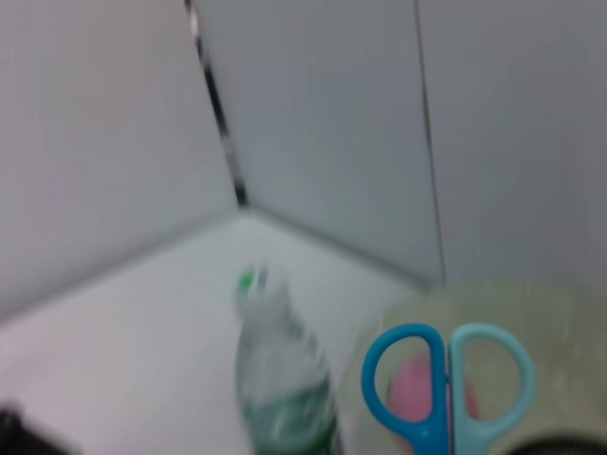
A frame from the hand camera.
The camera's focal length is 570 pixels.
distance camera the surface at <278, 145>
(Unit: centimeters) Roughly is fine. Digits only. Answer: 83
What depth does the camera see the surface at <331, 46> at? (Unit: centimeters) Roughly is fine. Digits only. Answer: 63
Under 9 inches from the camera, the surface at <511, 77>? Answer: no
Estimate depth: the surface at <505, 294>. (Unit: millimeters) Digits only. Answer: 533
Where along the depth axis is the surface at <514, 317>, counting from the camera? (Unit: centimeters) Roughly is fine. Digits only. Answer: 52
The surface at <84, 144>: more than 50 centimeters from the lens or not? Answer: yes
